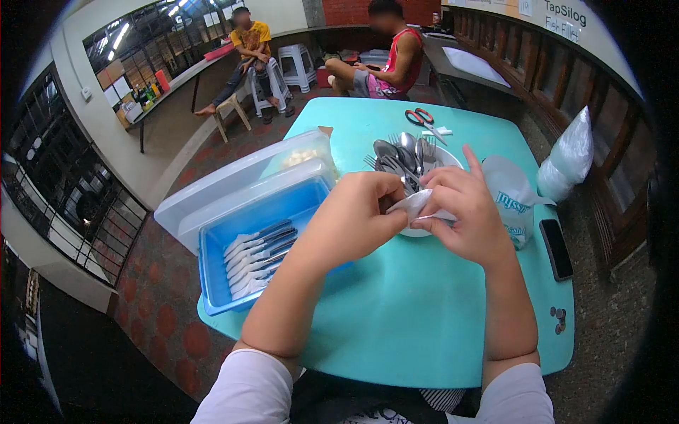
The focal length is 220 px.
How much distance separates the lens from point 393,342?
0.32 metres

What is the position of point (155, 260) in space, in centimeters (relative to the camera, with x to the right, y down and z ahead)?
(-146.8, 35.3, 132.7)

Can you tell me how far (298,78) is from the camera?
2.34m

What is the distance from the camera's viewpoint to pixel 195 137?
6.464 ft

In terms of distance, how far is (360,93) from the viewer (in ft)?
3.92

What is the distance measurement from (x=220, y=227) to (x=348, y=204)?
1.194 feet

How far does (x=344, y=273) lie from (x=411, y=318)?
0.15m

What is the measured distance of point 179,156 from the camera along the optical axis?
185.4cm

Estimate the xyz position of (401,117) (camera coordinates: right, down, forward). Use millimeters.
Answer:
(238, -350, 668)

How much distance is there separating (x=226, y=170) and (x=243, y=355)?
10.09 inches

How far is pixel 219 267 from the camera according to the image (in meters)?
0.41

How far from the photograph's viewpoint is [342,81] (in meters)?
1.28

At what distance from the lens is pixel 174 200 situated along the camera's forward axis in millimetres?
257

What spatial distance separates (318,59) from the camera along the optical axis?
2.25 metres

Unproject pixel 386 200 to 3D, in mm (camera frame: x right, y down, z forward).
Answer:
(57, -18, 225)
